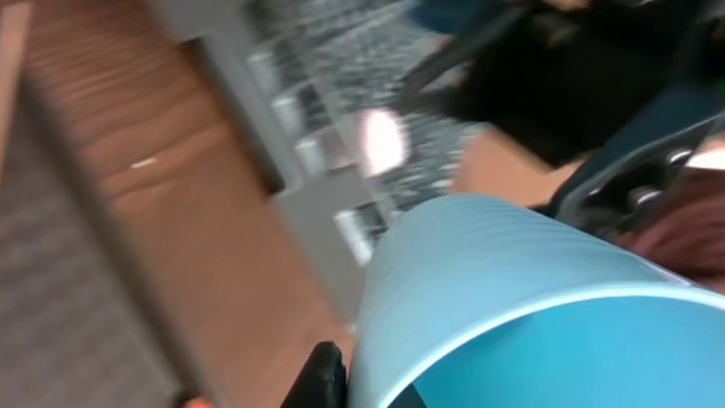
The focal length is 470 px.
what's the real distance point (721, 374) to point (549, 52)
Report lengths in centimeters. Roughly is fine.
My estimate is 16 centimeters.
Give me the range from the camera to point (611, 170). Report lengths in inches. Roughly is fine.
Around 6 inches.
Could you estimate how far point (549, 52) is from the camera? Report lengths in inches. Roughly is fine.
Its depth is about 9 inches.
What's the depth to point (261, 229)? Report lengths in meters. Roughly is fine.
Depth: 0.41 meters.
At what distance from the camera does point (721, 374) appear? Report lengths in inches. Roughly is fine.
It's about 4 inches away.
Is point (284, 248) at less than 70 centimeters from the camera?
Yep
